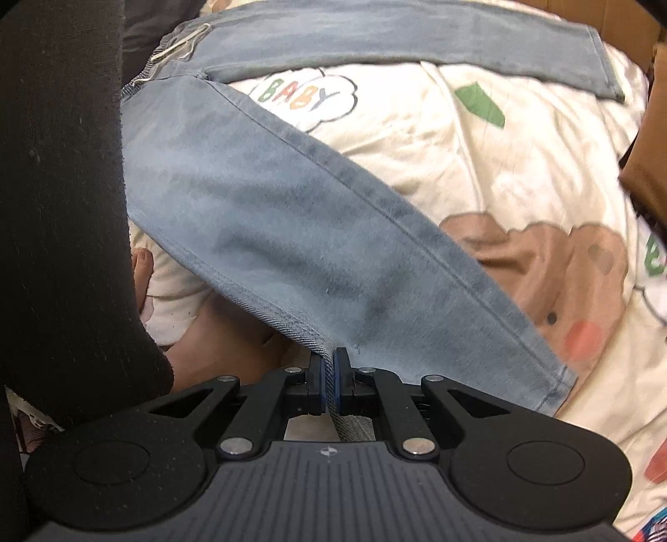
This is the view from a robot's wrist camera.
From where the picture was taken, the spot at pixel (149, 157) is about 44.6 centimetres away.
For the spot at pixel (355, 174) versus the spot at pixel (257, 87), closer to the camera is the spot at pixel (355, 174).
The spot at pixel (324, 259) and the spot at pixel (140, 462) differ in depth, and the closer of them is the spot at pixel (140, 462).
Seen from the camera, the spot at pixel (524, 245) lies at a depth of 23.2 centimetres.
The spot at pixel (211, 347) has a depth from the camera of 28.1 centimetres.
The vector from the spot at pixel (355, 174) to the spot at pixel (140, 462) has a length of 30.1 centimetres.
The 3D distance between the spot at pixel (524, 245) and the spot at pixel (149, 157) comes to 56.4 centimetres.
